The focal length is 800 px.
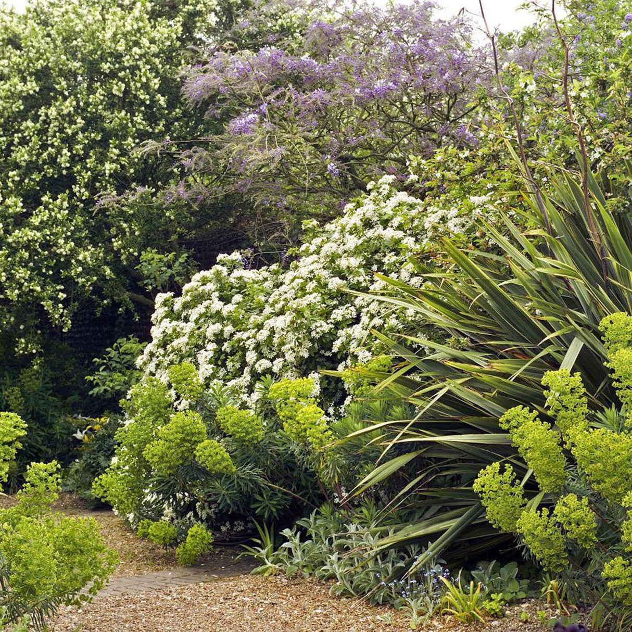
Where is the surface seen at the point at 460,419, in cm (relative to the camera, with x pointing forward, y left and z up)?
(416, -76, -54)

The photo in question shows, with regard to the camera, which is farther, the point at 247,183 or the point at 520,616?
the point at 247,183

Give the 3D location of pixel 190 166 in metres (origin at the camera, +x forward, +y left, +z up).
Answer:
(9.59, 1.51, 1.80)

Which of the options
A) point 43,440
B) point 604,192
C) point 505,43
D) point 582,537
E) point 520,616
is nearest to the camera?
point 582,537

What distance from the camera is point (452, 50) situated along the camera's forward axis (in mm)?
8570

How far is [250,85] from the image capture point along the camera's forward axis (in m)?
9.20

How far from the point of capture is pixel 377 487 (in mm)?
4746

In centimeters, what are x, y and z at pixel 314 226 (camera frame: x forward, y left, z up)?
(751, 1, 84)

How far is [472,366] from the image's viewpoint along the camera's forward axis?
4180 mm

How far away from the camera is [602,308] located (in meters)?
4.21

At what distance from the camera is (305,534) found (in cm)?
531

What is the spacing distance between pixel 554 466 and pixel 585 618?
2.79 feet

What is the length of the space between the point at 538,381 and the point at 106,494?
2.86m

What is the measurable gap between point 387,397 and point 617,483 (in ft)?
6.13

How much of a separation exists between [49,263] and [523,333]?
6439mm

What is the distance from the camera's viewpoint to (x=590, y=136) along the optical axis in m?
5.54

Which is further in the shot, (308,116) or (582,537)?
(308,116)

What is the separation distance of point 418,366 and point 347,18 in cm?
583

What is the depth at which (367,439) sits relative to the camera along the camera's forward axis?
4.49 metres

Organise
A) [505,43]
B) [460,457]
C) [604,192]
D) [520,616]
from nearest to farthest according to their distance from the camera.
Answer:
[520,616] < [460,457] < [604,192] < [505,43]

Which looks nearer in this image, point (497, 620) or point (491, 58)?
point (497, 620)

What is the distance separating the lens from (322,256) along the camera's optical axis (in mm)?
6352

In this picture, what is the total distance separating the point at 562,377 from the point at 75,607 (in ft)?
9.50
